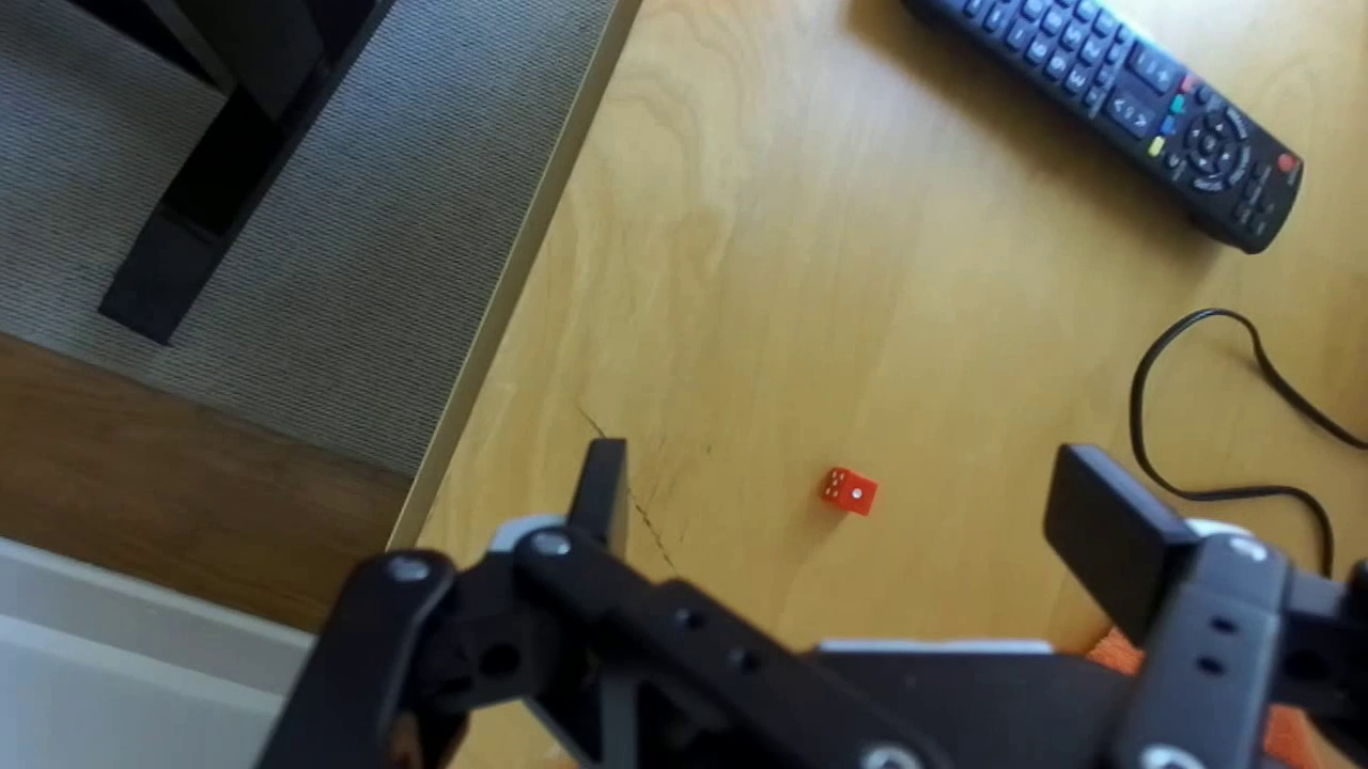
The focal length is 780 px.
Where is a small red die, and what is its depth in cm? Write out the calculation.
Pixel: (851, 492)
Endpoints: (824, 481), (873, 501)
Apparent span = sqrt((873 - 824)^2 + (501 - 481)^2) = 53 px
Physical span ≈ 2.2 cm
Depth = focal length * physical span / apparent span = 780 * 2.2 / 53 = 32.4 cm
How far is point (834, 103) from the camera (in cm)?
32.6
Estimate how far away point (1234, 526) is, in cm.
37.8
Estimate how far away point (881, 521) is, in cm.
33.3
